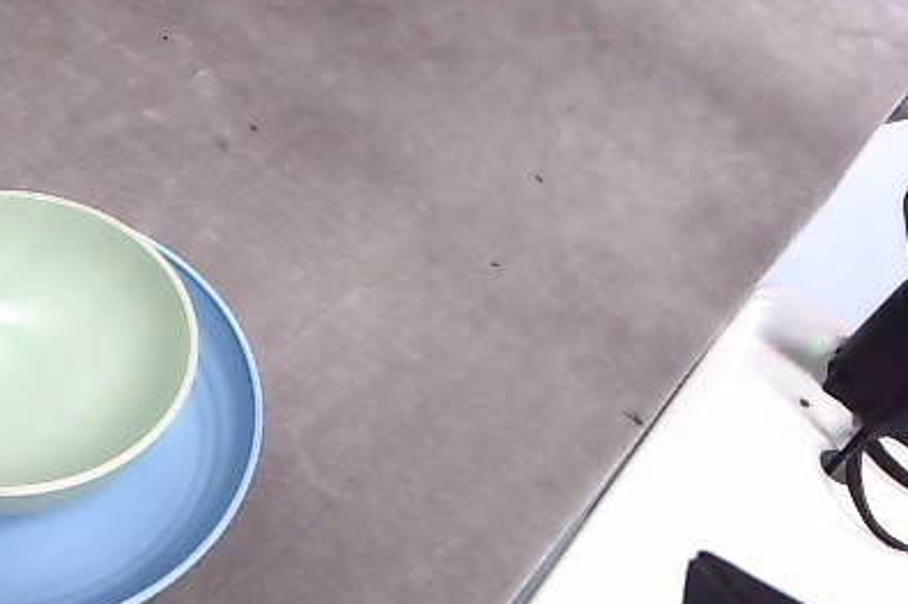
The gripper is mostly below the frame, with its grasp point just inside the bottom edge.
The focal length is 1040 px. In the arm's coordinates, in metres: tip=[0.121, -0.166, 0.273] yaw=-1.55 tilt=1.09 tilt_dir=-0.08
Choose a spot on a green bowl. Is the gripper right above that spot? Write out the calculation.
Green bowl: at (1, 341)
Going straight down, the gripper lands: below the picture
Gap right in the picture ≈ -0.082 m
Gap up in the picture ≈ 0.229 m
Picture right, in the arm's axes = (cos(yaw), sin(yaw)) = (cos(-1.55), sin(-1.55)) = (0.021, -1.000)
Picture up, in the arm's axes = (-sin(yaw), cos(yaw)) = (1.000, 0.021)
Move = gap right × picture right + gap up × picture up = -0.082 × (0.021, -1.000) + 0.229 × (1.000, 0.021) = (0.227, 0.087) m
New position = tip + move = (0.121, -0.166) + (0.227, 0.087) = (0.348, -0.079) m
Distance to move = √(0.227² + 0.087²) = 0.243 m
Lined up (within 0.02 m)? 0.243 ≥ 0.02, so no
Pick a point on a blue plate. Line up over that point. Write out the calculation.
Blue plate: at (58, 570)
Going straight down, the gripper lands: below the picture
Gap right in the picture ≈ -0.043 m
Gap up in the picture ≈ 0.129 m
Picture right, in the arm's axes = (cos(yaw), sin(yaw)) = (cos(-1.55), sin(-1.55)) = (0.021, -1.000)
Picture up, in the arm's axes = (-sin(yaw), cos(yaw)) = (1.000, 0.021)
Move = gap right × picture right + gap up × picture up = -0.043 × (0.021, -1.000) + 0.129 × (1.000, 0.021) = (0.128, 0.046) m
New position = tip + move = (0.121, -0.166) + (0.128, 0.046) = (0.249, -0.120) m
Distance to move = √(0.128² + 0.046²) = 0.136 m
Already lined up (within 0.02 m)? 0.136 ≥ 0.02, so no
